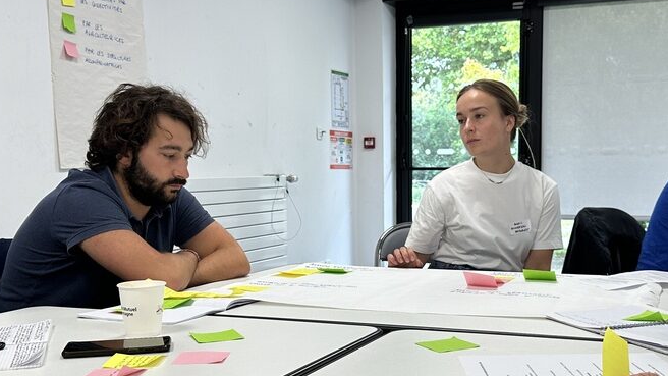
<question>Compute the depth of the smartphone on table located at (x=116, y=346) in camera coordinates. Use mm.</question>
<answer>About 1198 mm.</answer>
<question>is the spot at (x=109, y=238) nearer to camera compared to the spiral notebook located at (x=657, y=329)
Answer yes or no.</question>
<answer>No.</answer>
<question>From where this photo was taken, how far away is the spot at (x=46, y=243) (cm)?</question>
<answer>Close to 163.3 cm.</answer>
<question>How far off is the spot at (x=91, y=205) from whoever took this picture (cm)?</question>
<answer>Depth: 163.1 cm.</answer>
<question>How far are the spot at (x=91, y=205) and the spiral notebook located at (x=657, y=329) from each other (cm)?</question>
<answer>They're about 95.2 cm apart.</answer>
